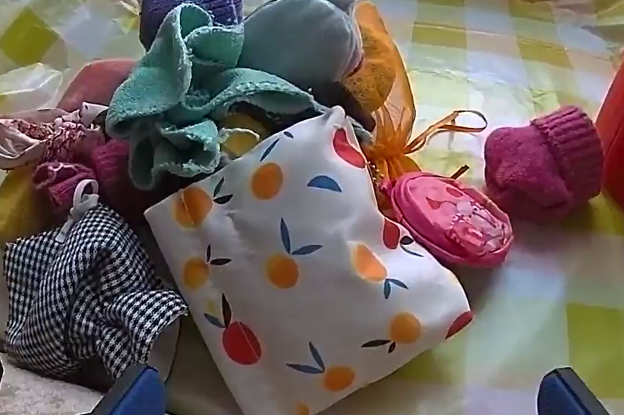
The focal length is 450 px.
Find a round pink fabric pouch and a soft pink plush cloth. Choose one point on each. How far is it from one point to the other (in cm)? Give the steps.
Round pink fabric pouch: pixel (456, 221), depth ~ 23.2 cm
Soft pink plush cloth: pixel (545, 168), depth ~ 23.9 cm
Difference in the image plane ~ 6.4 cm
Depth difference = 23.9 - 23.2 = 0.7 cm
Total distance = sqrt(difference in the image plane**2 + depth difference**2) = sqrt(6.4**2 + 0.7**2) = 6.4 cm
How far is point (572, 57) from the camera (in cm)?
40.5
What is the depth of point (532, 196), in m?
0.24
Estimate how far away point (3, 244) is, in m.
0.21
